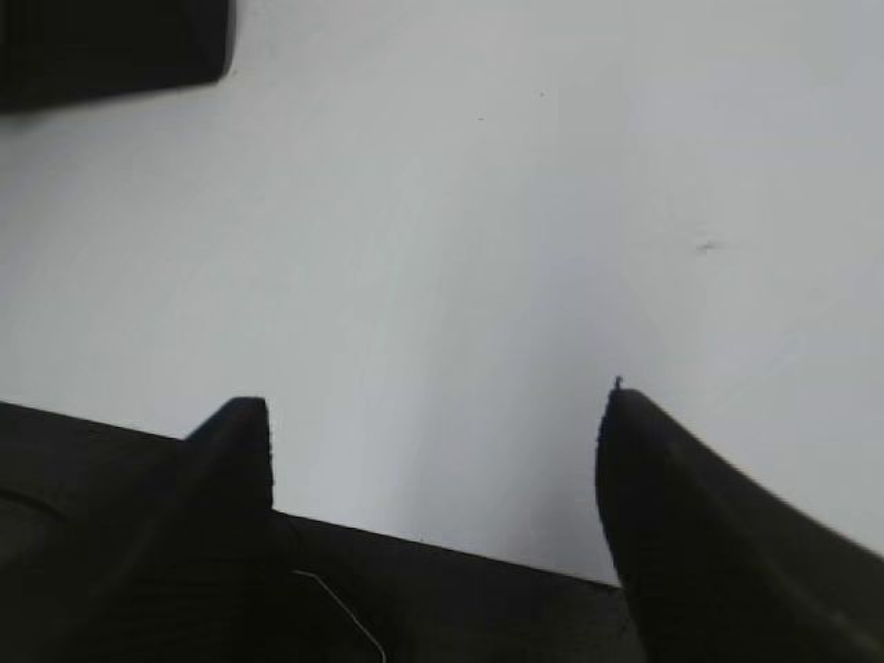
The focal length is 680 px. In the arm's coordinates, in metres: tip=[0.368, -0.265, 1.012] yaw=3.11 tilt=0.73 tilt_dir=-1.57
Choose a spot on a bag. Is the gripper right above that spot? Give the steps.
Bag: pixel (111, 49)
Where the gripper would land: (444, 494)
Offset right in the picture ≈ -0.179 m
Offset up in the picture ≈ 0.237 m
Picture right, in the arm's axes = (cos(yaw), sin(yaw)) = (cos(3.11), sin(3.11)) = (-1.000, 0.032)
Picture up, in the arm's axes = (-sin(yaw), cos(yaw)) = (-0.032, -1.000)
Move = offset right × picture right + offset up × picture up = -0.179 × (-1.000, 0.032) + 0.237 × (-0.032, -1.000) = (0.171, -0.243) m
Goal = tip + move = (0.368, -0.265) + (0.171, -0.243) = (0.539, -0.508) m
Length of the move = √(0.171² + (-0.243)²) = 0.297 m
Lined up (within 0.02 m)? 0.297 ≥ 0.02, so no
